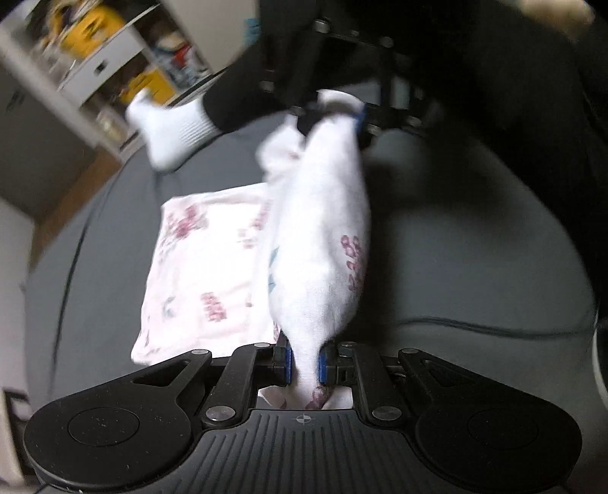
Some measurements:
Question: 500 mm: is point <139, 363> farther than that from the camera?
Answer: nope

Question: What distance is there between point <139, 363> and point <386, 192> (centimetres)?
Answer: 35.1 cm

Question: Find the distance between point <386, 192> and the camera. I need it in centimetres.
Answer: 28.3 cm

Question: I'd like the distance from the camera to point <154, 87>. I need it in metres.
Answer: 1.318 m

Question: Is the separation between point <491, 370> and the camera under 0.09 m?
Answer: nope

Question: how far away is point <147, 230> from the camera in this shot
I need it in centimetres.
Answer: 38.9 cm

